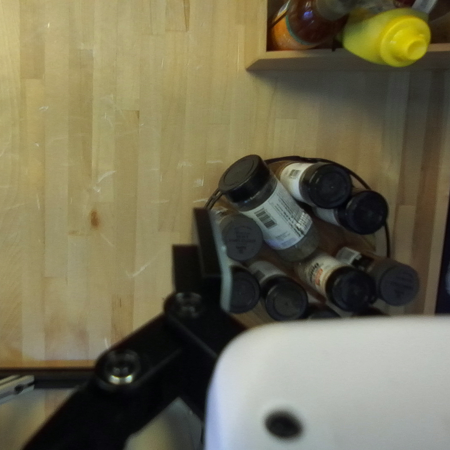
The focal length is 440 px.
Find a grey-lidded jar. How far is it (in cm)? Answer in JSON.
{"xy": [251, 188], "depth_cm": 44.8}
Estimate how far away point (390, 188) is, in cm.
56.7
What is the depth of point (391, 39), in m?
0.38
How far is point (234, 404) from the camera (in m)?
0.07
